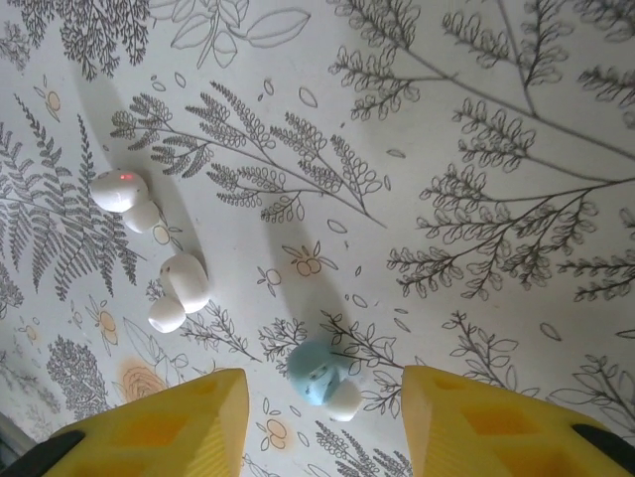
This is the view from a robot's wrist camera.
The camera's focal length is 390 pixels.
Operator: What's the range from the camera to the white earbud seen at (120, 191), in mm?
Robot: ~136 mm
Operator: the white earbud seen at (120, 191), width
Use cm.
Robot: ~1.5 cm
